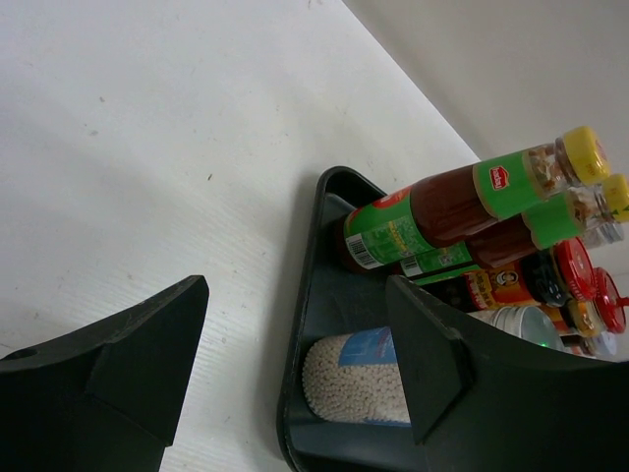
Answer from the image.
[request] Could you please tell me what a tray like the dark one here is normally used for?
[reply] It is normally used for holding and carrying several items together.
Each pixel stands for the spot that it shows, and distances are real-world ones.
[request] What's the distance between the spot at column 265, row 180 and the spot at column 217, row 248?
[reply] 7.5 cm
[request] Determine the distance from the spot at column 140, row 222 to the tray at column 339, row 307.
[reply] 16.5 cm
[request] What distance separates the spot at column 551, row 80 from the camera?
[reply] 52.6 cm
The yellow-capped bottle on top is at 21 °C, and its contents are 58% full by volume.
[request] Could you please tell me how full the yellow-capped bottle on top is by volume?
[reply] The yellow-capped bottle on top is 58% full by volume.
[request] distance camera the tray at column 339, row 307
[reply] 31.1 cm
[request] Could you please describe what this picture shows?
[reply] A dark gripper is held above a pale surface beside a dark tray filled with bottles, jars and a clear container of small pale pellets.
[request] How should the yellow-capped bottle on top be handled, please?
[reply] Grip it firmly around its body.
